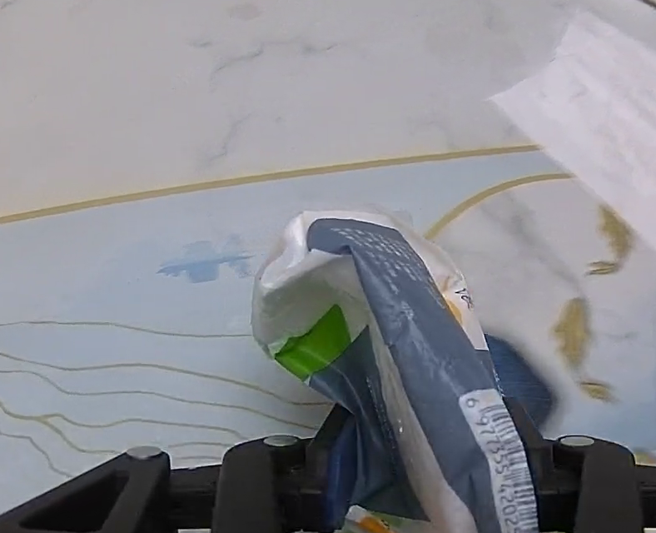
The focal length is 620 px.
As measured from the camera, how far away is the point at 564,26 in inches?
15.32

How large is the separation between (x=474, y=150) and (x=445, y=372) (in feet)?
0.72

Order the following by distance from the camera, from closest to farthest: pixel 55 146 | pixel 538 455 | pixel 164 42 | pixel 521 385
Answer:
1. pixel 538 455
2. pixel 521 385
3. pixel 55 146
4. pixel 164 42

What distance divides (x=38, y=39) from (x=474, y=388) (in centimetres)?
32.5

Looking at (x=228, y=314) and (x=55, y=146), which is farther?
(x=55, y=146)

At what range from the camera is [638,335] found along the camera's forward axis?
9.97 inches

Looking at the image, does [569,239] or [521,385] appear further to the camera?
[569,239]

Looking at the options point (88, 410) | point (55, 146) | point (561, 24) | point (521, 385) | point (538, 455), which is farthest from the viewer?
point (561, 24)

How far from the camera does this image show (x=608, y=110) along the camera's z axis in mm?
336

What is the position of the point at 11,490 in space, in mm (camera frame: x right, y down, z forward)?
(-113, 76, 188)

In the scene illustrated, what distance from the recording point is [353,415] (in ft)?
0.42

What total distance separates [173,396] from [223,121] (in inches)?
5.47

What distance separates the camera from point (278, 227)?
262 millimetres

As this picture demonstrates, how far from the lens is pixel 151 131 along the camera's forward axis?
0.935 feet

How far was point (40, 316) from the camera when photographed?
226 mm

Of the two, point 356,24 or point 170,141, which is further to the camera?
point 356,24

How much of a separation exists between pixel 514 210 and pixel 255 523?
23.6 cm

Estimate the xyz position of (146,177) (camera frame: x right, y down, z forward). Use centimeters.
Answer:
(-8.2, -3.9, 27.0)

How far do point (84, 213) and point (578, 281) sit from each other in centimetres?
22.0

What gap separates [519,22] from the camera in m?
0.38

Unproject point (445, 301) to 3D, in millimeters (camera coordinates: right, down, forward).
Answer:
(22, 7, 115)

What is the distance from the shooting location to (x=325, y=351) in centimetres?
13.0

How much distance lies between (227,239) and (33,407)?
10.4 cm
